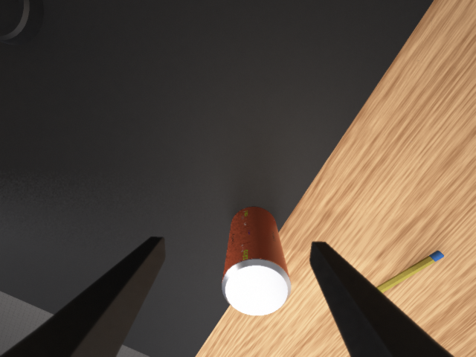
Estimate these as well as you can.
[request] Suppose you drive the end effector forward by 4 inches. Would you still come up short of the pencil? Yes or no?
[reply] Yes.
[request] How far apart sideways are the gripper tips and the pencil, and in what direction?
[reply] Right by 10.0 inches.
[request] Give the two-axis move, ignoring depth, that centers the gripper on the can.
[reply] Right by 0.6 inches, down by 2.2 inches.
[request] To center the gripper's aim on the pencil, which vertical direction in the camera picture?
[reply] Down.
